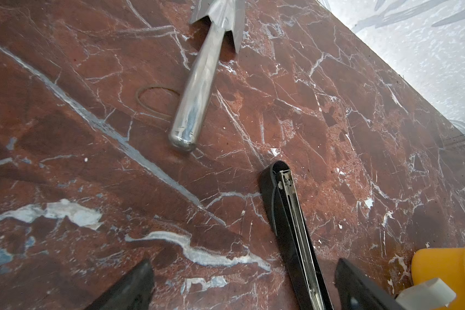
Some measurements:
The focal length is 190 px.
Operator: Do the fingers need to come up or go down in the wrist cam's view to aim at the trowel @ (225, 11)?
Robot: up
Operator: In this wrist-cam shot, is the marble @ (95, 199) on the left or the right side of the fingers?
Robot: left
Operator: How much distance separates the camera from the trowel @ (225, 11)?
Robot: approximately 8 in
Operator: How much does the wrist need to advance for the fingertips to be even with the marble @ (95, 199)?
Robot: approximately 2 in
